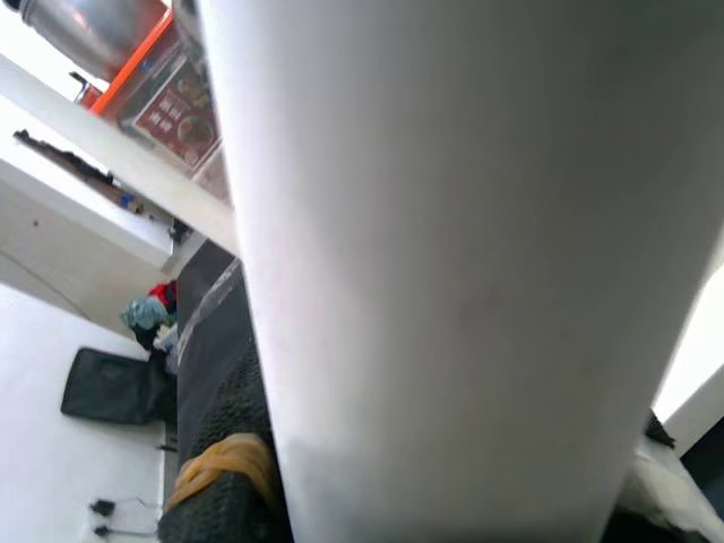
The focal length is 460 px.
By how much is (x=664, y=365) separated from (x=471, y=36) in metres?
0.05

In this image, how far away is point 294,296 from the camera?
0.06m

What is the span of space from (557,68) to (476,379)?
0.04 meters

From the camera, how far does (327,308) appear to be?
0.06 metres

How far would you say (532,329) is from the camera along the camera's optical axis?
0.06 metres

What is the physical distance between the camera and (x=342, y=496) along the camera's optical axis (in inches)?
2.58

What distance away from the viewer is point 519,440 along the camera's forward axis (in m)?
0.06

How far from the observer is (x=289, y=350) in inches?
2.52

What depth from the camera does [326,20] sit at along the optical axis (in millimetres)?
51

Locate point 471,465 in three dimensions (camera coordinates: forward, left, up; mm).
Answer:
(61, -14, -26)

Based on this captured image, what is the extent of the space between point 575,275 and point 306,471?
0.154 ft

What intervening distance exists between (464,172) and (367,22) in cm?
2.0

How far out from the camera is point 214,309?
0.64 m

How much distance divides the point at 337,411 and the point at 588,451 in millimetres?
35

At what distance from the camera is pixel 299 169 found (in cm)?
5.6

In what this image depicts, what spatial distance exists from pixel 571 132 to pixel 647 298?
2.3cm

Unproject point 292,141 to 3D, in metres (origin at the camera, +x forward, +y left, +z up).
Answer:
(0.056, 0.009, 0.015)

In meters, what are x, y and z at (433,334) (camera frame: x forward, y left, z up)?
(0.057, -0.009, -0.008)
